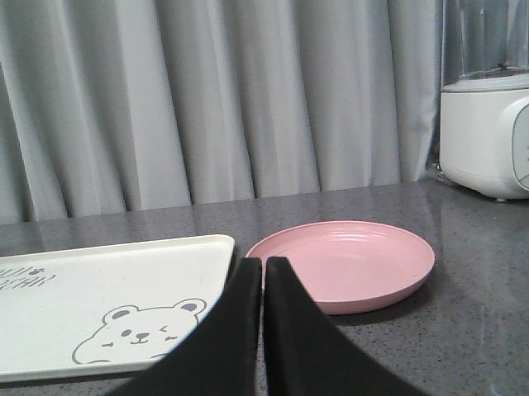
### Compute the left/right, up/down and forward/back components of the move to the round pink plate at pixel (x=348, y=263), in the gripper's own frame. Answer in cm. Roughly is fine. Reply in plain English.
You'd move 10 centimeters right, 18 centimeters down and 30 centimeters forward.

